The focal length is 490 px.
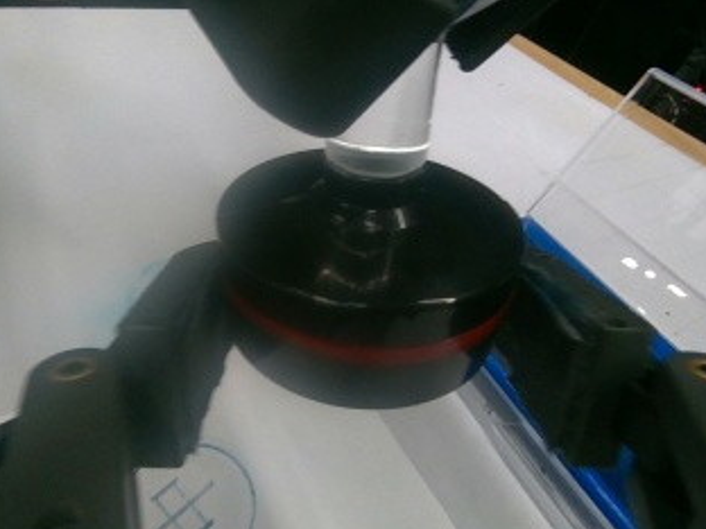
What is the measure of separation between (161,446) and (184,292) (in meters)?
0.023

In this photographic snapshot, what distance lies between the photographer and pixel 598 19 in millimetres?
1437

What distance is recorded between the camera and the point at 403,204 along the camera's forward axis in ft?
0.268

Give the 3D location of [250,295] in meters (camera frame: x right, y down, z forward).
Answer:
(-0.016, 0.005, 0.077)

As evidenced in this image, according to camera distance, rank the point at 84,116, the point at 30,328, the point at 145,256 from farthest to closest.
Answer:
the point at 84,116, the point at 145,256, the point at 30,328

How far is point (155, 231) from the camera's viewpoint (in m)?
0.213

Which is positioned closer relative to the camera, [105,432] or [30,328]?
[105,432]

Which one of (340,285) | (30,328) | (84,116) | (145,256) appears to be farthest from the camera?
(84,116)

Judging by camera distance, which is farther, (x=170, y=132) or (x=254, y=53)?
(x=170, y=132)

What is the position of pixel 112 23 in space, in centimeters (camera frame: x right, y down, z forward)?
(-17.8, -17.8, 34.8)

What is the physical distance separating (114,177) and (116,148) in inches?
1.01

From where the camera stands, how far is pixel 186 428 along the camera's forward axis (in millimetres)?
70

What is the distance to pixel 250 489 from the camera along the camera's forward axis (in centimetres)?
14.7

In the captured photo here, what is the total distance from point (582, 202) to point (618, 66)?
4.898 ft

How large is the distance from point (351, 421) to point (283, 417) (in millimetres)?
23

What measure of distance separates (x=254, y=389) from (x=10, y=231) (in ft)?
0.412

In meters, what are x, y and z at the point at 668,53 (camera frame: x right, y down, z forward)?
(0.941, -0.633, 1.523)

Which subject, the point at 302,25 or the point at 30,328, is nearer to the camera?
the point at 302,25

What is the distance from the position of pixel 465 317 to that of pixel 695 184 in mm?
369

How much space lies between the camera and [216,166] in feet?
0.839

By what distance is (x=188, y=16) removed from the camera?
38.2 centimetres

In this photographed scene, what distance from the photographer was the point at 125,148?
9.86 inches

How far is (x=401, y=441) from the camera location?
0.555 feet
